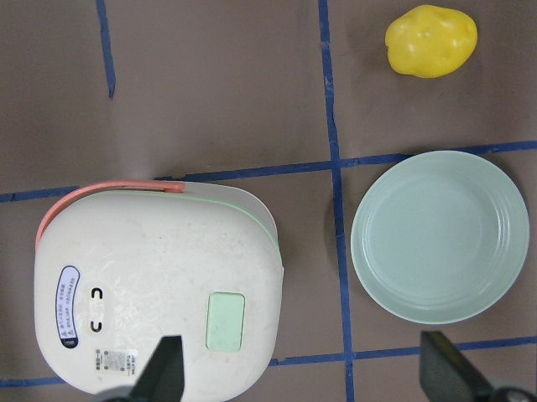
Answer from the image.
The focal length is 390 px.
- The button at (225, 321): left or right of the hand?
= left
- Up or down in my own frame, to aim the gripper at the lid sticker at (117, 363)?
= down
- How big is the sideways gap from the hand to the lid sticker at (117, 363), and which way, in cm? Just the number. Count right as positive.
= -12.7
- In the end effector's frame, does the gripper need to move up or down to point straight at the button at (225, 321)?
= down
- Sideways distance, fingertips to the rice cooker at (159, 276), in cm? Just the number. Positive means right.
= -9.3
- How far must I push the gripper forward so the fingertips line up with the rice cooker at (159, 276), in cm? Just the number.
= 12.1
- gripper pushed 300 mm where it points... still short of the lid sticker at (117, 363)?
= No
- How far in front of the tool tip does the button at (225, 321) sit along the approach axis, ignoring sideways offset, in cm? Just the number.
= 12.3
